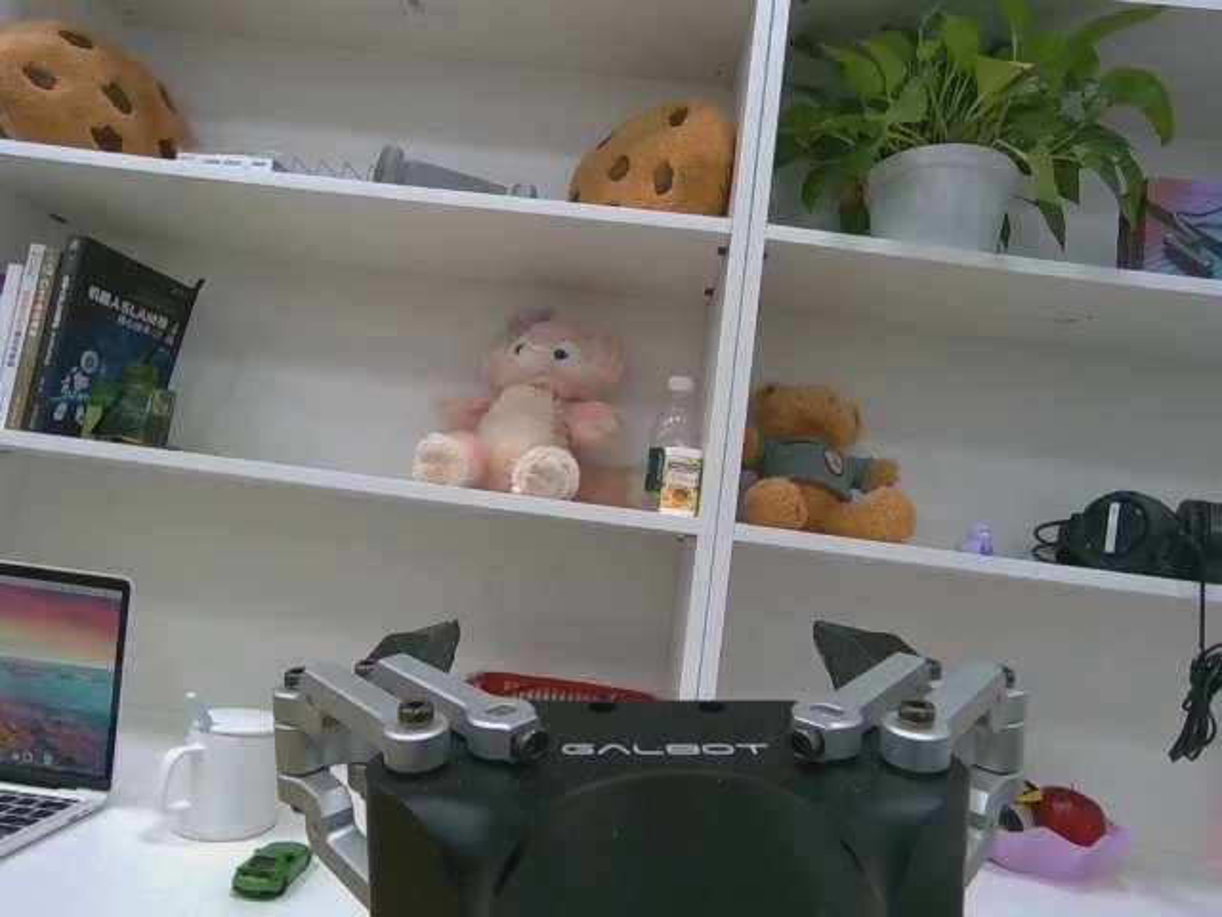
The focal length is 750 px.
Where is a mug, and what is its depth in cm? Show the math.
Pixel: (228, 772)
Edge pixels: (219, 707), (219, 841)
Apparent size = 841 - 707 = 134 px
Physical size: about 11.6 cm
Distance from the camera = focal length * physical size / apparent size = 750 * 11.6 / 134 = 64.9 cm
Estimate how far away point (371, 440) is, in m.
1.07
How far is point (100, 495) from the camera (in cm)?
107.6
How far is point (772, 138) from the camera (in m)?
0.87
